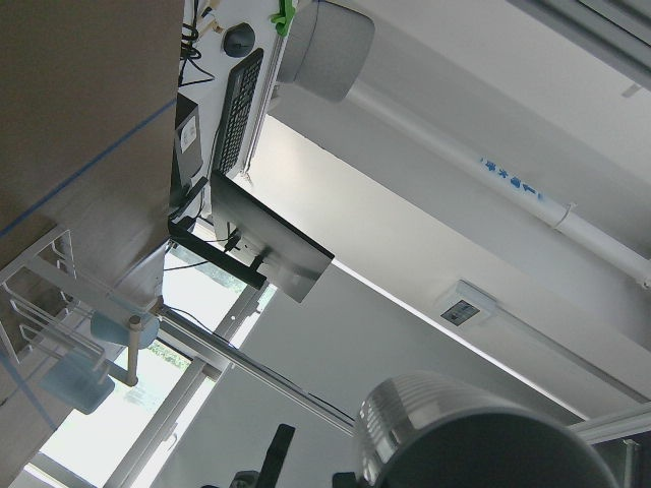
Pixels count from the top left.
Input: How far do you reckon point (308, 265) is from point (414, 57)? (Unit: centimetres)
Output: Approximately 187 cm
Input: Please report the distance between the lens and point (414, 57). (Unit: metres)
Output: Approximately 2.55 m
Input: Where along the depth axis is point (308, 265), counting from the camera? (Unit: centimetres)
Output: Approximately 110 cm
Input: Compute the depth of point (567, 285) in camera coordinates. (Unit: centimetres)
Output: Approximately 239 cm
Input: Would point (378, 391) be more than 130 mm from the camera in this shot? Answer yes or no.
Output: Yes
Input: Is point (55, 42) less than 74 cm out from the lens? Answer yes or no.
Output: Yes
